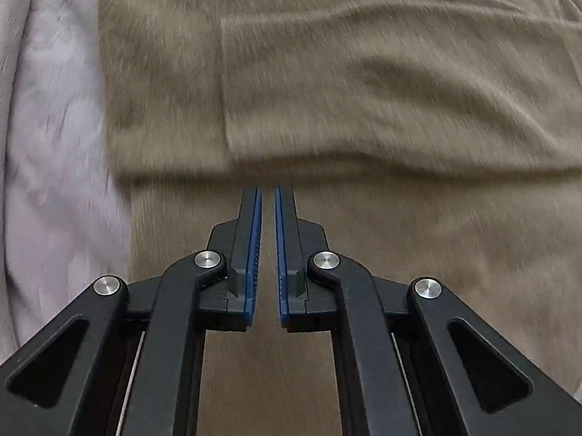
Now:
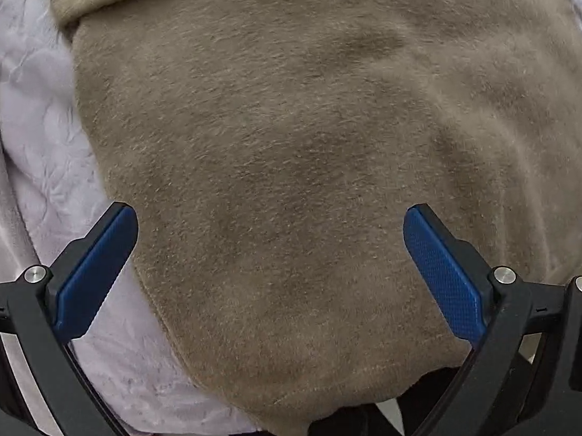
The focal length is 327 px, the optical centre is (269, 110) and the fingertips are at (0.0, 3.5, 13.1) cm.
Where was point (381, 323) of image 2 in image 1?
out of view
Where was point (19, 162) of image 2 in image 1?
[26, 296]
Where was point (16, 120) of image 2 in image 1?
[29, 249]
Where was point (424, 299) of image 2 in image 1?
out of view
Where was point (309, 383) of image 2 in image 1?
out of view
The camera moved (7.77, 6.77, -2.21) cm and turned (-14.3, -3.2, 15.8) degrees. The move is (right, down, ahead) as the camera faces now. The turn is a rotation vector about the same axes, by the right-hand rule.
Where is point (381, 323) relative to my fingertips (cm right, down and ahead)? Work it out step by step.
Same point in image 1: out of view, so can't triangulate
Depth: about 16.8 cm
Right of the camera: about 7.2 cm
Down from the camera: about 13.7 cm
Offset = (right, down, depth) - fingertips = (7.2, 13.7, 16.8) - (0.0, 3.5, 13.1) = (7.2, 10.2, 3.7) cm
Is that point where the fingertips would close? no
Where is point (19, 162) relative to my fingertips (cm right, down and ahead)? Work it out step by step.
Same point in image 1: (26, 296)
Lens distortion: too large to triangulate
Depth: about 18.2 cm
Right of the camera: about -18.0 cm
Down from the camera: about 3.7 cm
Offset = (right, down, depth) - fingertips = (-18.0, 3.7, 18.2) - (0.0, 3.5, 13.1) = (-18.0, 0.2, 5.1) cm
Is that point where the fingertips would close? no
